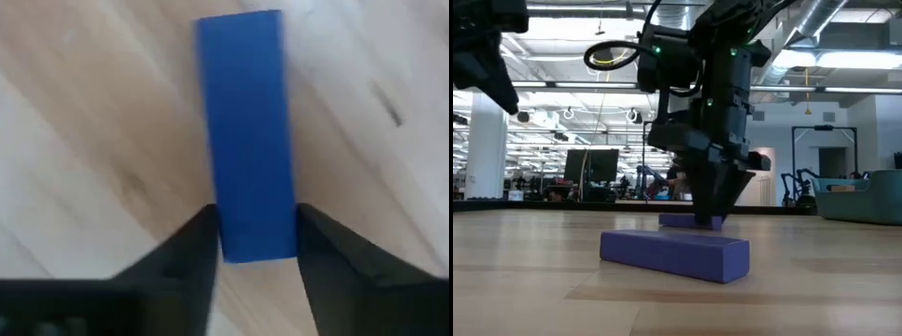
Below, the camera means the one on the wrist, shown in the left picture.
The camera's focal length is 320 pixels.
Input: For this image, determine the depth of the dark blue bar at 241,133.
Output: ~9.2 cm
Input: In the real world, how wide is the dark blue bar at 241,133?
Output: ~2.4 cm
